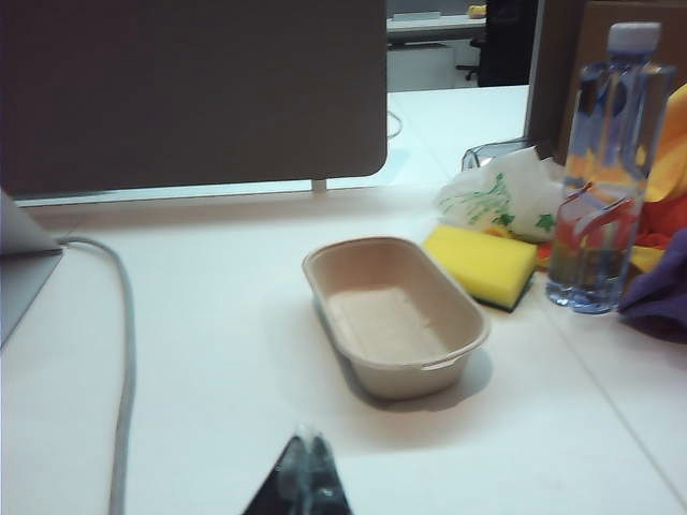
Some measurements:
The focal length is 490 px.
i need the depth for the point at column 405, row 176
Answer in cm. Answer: 75.6 cm
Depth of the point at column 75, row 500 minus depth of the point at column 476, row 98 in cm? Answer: -93.0 cm
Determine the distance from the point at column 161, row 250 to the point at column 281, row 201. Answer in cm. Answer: 18.6 cm
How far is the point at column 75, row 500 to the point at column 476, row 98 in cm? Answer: 117.2 cm
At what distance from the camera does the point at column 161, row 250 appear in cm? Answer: 56.6 cm
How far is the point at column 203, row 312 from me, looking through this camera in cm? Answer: 45.1 cm
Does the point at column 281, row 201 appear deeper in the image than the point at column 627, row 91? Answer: Yes
